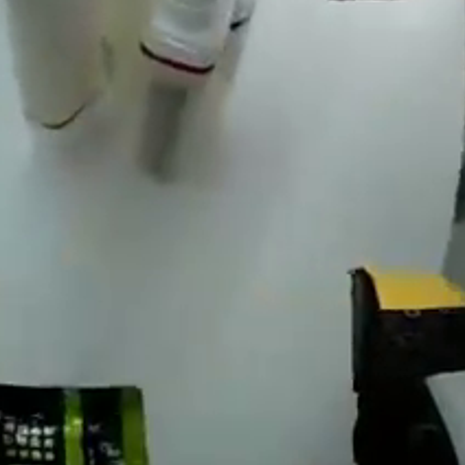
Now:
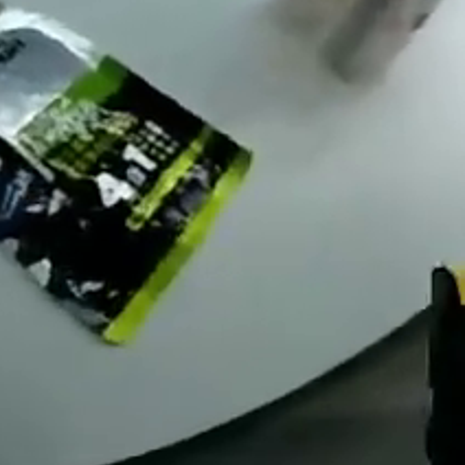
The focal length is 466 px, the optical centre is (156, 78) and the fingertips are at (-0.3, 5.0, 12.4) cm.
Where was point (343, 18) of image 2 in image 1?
[141, 113]
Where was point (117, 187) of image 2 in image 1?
out of view
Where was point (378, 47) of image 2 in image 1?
[197, 127]
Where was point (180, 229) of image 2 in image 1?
out of view
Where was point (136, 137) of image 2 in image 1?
[9, 453]
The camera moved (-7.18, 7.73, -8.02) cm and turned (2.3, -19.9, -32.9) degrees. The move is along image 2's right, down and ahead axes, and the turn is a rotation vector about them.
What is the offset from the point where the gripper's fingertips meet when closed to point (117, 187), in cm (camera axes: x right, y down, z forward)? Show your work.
Match in image 1: out of view, so can't triangulate
Estimated depth ≈ 20.9 cm
Right of the camera = (x - centre x) × depth / focal length = (117 - 156) × 20.9 / 466 = -1.7 cm
Down from the camera = (y - centre y) × depth / focal length = (187 - 78) × 20.9 / 466 = 4.9 cm
Offset = (right, down, depth) - fingertips = (-1.7, 4.9, 20.9) - (-0.3, 5.0, 12.4) = (-1.4, -0.1, 8.5) cm
Would the fingertips close on that exact spot? no
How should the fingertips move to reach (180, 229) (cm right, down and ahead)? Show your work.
Match in image 1: out of view, so can't triangulate
Estimated depth ≈ 20.3 cm
Right of the camera ≈ 1.1 cm
Down from the camera ≈ 6.8 cm
Offset = (right, down, depth) - fingertips = (1.1, 6.8, 20.3) - (-0.3, 5.0, 12.4) = (1.4, 1.8, 7.9) cm
Would the fingertips close on that exact spot? no
